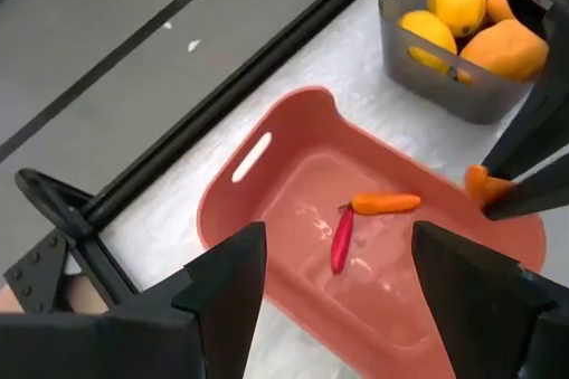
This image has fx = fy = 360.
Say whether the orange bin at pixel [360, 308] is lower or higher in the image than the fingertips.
Lower.

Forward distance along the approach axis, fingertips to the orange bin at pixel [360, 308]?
13.9 cm.

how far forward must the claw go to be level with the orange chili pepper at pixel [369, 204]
18.1 cm.

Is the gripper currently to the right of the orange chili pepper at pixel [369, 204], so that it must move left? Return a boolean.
False

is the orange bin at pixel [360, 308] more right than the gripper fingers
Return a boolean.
True

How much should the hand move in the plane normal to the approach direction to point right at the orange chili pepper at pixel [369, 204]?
Right: 4.1 cm, down: 6.5 cm.

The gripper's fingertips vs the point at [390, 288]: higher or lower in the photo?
Higher.

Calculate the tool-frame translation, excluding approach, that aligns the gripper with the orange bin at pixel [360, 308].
Right: 3.2 cm, down: 13.7 cm.

